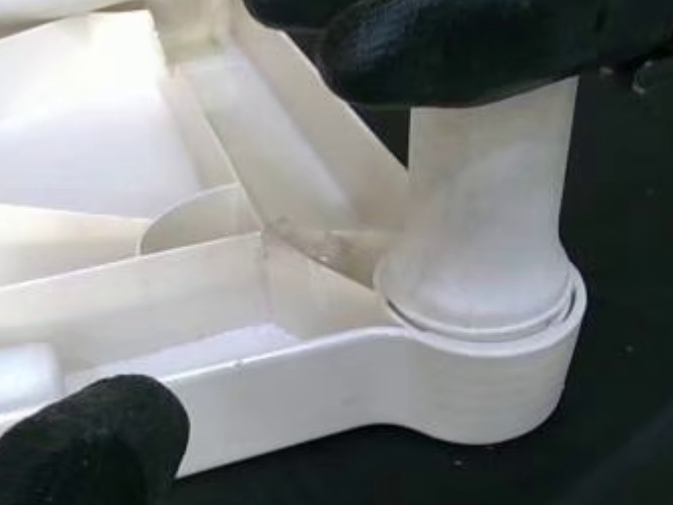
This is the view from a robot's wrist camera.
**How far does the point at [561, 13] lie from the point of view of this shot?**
The point at [561, 13] sits 0.130 m from the camera.

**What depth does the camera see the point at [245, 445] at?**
The point at [245, 445] sits 0.229 m from the camera.

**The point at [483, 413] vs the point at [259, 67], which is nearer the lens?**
The point at [483, 413] and the point at [259, 67] differ in depth, and the closer of them is the point at [483, 413].

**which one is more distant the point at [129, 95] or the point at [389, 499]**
For the point at [129, 95] versus the point at [389, 499], the deeper object is the point at [129, 95].

